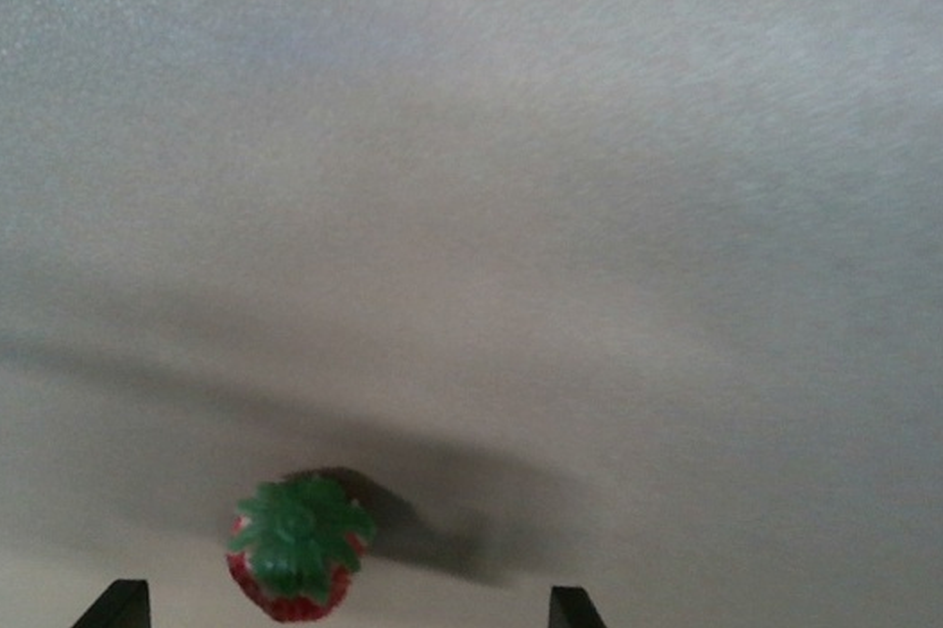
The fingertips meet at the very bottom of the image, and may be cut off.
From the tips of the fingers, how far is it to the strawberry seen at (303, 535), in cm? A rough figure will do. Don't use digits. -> Three centimetres
